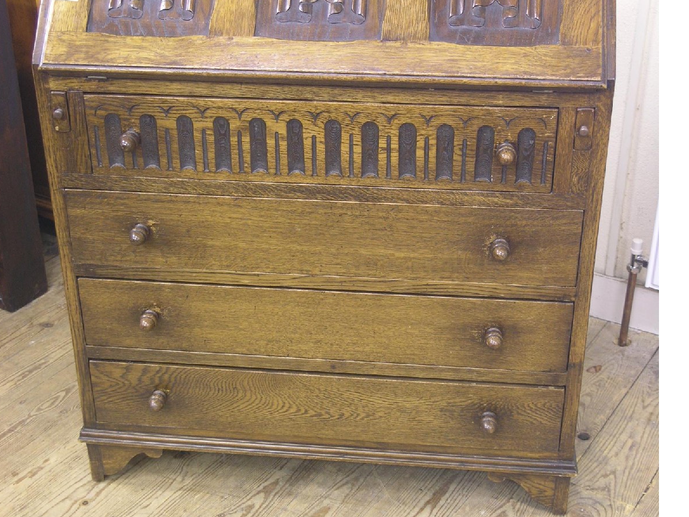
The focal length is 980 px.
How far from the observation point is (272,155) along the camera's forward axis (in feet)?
5.64

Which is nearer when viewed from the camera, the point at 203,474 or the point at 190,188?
the point at 190,188

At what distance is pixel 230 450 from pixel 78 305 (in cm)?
44

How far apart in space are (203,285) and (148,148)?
286 mm

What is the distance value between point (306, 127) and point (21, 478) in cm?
103

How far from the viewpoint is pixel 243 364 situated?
6.36 feet

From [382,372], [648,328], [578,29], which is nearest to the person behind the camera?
[578,29]

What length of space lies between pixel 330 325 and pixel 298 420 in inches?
9.6

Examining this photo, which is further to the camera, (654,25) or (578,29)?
(654,25)

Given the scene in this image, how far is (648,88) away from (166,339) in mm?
1259

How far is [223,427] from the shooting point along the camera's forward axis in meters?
2.02

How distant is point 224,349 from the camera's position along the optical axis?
75.8 inches

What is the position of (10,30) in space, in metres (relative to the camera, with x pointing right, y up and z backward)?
(-0.87, 0.59, -2.54)

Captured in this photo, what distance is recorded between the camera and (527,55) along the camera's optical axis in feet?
5.28

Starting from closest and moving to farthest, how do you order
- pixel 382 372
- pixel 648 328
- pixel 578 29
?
1. pixel 578 29
2. pixel 382 372
3. pixel 648 328

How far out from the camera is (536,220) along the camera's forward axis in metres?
1.73

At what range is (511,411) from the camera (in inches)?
75.5

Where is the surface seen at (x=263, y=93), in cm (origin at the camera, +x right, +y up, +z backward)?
(-14, 28, -167)

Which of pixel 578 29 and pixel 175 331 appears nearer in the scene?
pixel 578 29

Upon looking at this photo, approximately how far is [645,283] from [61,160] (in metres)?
1.51

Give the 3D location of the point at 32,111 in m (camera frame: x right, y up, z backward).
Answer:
(-0.91, 0.43, -2.85)

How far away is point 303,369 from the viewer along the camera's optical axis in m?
1.93

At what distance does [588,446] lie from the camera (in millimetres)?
2214
